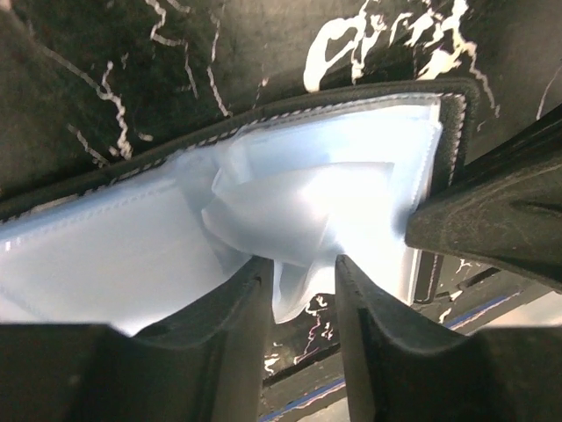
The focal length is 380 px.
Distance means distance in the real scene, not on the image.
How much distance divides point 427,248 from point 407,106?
0.048 metres

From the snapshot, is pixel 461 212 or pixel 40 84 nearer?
pixel 40 84

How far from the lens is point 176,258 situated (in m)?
0.126

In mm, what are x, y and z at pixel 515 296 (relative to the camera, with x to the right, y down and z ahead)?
(229, 84, 352)

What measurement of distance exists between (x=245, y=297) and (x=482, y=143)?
0.394 ft

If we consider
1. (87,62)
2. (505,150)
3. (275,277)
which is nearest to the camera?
(87,62)

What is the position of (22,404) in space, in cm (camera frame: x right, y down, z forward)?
(-2.0, 1.5, 3.1)

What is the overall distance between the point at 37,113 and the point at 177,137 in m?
0.030

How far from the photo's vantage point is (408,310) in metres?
0.086

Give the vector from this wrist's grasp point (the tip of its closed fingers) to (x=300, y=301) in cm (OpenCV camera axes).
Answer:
(0.0, 2.0, 1.4)

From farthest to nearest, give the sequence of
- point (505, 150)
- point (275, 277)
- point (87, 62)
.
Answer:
point (275, 277), point (505, 150), point (87, 62)

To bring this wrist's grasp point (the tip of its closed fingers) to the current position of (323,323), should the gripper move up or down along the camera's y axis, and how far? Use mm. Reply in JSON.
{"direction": "down", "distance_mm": 48}

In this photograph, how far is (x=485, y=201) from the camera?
0.357ft

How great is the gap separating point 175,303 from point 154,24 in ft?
0.316

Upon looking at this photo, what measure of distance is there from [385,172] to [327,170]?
2.1cm

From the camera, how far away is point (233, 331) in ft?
0.239

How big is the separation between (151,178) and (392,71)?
75 millimetres

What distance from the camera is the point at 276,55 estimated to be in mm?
94

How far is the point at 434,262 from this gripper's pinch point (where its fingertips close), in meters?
0.080

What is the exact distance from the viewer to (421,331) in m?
0.072

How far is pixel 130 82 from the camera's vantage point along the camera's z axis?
8.7cm

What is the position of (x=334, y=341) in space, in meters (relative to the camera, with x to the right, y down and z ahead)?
(0.036, 0.088, 0.254)

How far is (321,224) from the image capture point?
13.3 cm

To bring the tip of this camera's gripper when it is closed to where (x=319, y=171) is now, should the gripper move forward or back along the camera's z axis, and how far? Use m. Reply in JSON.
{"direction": "back", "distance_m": 0.031}

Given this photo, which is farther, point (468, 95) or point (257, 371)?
point (468, 95)

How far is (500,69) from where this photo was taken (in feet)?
0.411
